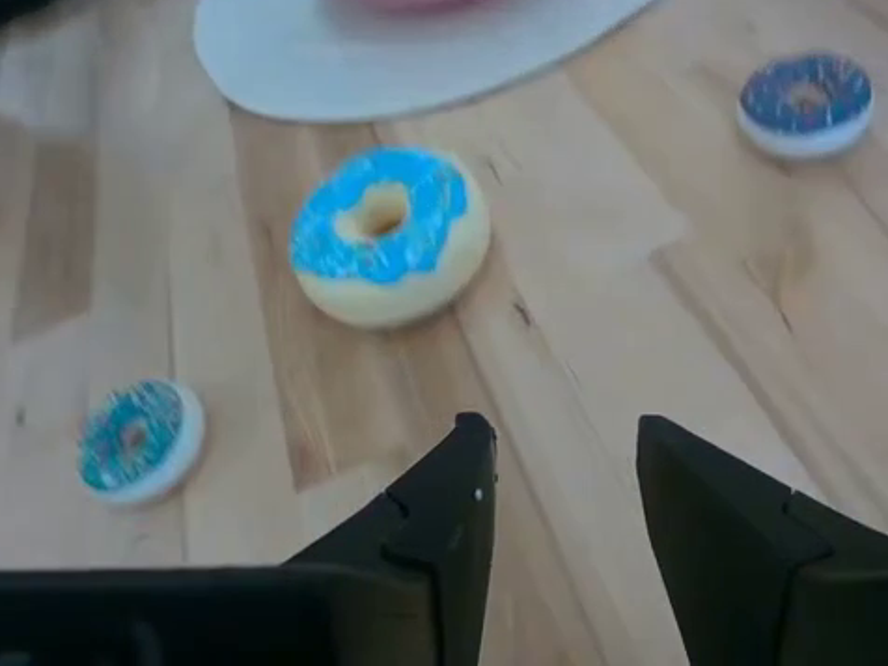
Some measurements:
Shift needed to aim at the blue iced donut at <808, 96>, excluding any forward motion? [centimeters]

10.5 cm right, 6.1 cm up.

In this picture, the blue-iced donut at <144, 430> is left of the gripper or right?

Left.

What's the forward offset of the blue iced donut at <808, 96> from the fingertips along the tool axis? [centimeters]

Approx. 15.7 cm.

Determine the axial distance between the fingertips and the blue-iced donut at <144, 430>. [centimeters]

Approx. 10.4 cm.

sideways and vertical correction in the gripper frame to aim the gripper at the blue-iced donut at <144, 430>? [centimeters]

14.8 cm left, 5.7 cm down.

